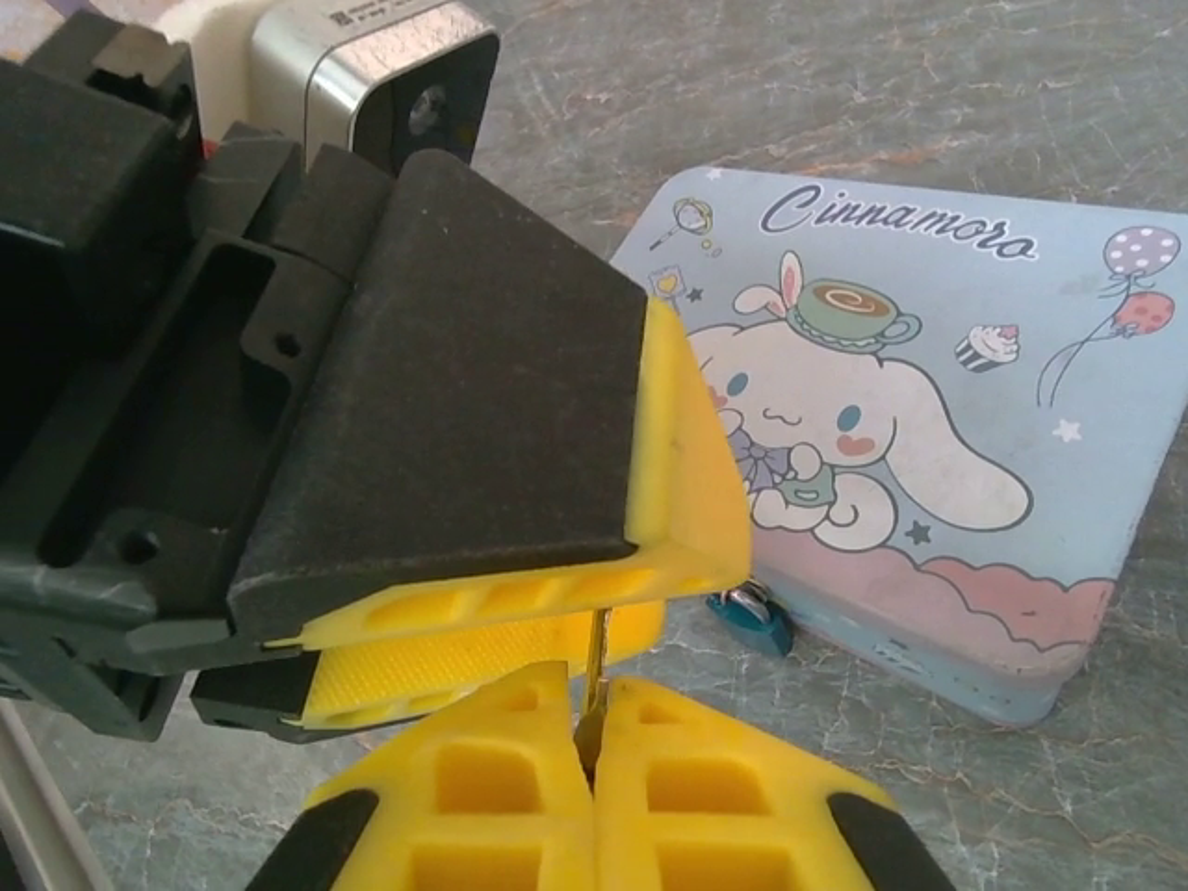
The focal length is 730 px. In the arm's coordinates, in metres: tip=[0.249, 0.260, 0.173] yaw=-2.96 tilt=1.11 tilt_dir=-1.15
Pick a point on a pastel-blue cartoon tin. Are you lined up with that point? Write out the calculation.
Pastel-blue cartoon tin: pixel (929, 448)
Going straight down, the gripper lands at: (604, 712)
Gap right in the image ≈ 0.051 m
Gap up in the image ≈ 0.077 m
Image right, in the arm's axes = (cos(yaw), sin(yaw)) = (cos(-2.96), sin(-2.96)) = (-0.984, -0.181)
Image up, in the arm's axes = (-sin(yaw), cos(yaw)) = (0.181, -0.984)
Move = gap right · image right + gap up · image up = 0.051 · (-0.984, -0.181) + 0.077 · (0.181, -0.984) = (-0.036, -0.085) m
Goal = tip + move = (0.249, 0.260) + (-0.036, -0.085) = (0.213, 0.175) m
Distance to move = √((-0.036)² + (-0.085)²) = 0.092 m
Lined up (within 0.02 m)? 0.092 ≥ 0.02, so no
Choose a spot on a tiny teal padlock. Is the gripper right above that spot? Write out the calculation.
Tiny teal padlock: pixel (760, 620)
Going straight down, the gripper lands at: (604, 712)
Gap right in the image ≈ -0.006 m (as if seen from straight overhead; perspective puts the point's pixel right of the landing spot)
Gap up in the image ≈ 0.056 m
Image right, in the arm's axes = (cos(yaw), sin(yaw)) = (cos(-2.96), sin(-2.96)) = (-0.984, -0.181)
Image up, in the arm's axes = (-sin(yaw), cos(yaw)) = (0.181, -0.984)
Move = gap right · image right + gap up · image up = -0.006 · (-0.984, -0.181) + 0.056 · (0.181, -0.984) = (0.016, -0.054) m
Goal = tip + move = (0.249, 0.260) + (0.016, -0.054) = (0.265, 0.206) m
Distance to move = √(0.016² + (-0.054)²) = 0.056 m
Lined up (within 0.02 m)? 0.056 ≥ 0.02, so no
